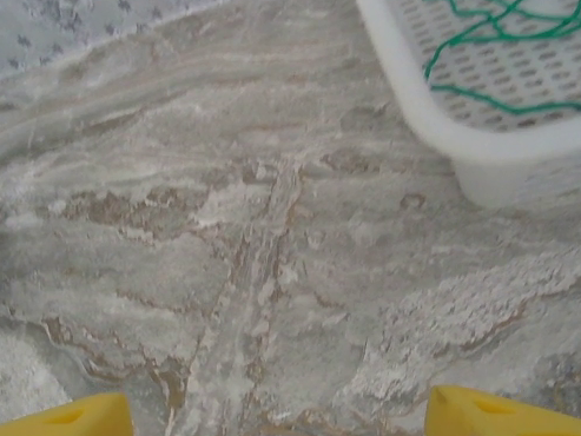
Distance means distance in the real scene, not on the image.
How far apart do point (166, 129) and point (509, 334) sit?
282 mm

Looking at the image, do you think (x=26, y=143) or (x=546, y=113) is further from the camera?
(x=26, y=143)

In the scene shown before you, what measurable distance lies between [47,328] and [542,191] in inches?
12.22

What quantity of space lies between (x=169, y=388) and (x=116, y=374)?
0.038 m

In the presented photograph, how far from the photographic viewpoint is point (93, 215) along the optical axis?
34.0 centimetres

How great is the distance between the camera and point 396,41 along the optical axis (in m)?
0.202

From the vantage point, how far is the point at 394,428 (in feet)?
0.720

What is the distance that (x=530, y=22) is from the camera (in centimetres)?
31.9

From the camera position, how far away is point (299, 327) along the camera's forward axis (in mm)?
257

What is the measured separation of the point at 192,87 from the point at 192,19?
0.095 meters

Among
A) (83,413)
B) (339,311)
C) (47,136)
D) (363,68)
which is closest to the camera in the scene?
(83,413)

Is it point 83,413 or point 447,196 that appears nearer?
point 83,413

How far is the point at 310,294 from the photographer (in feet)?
0.873

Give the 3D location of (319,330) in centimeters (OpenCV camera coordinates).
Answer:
(1.6, 6.2, 25.3)

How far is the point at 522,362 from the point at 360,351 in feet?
0.255

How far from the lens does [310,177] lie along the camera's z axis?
30.9 centimetres

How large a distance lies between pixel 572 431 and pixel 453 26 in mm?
322

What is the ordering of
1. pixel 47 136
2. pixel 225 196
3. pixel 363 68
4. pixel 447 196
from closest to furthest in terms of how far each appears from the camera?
pixel 447 196 < pixel 225 196 < pixel 363 68 < pixel 47 136

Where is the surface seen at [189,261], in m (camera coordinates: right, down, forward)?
(-0.066, 0.028, 0.298)

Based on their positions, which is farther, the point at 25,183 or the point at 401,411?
the point at 25,183

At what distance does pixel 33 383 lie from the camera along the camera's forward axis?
27.9 cm

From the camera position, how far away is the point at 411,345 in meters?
0.238

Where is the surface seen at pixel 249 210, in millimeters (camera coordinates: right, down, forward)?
(-28, -5, 307)
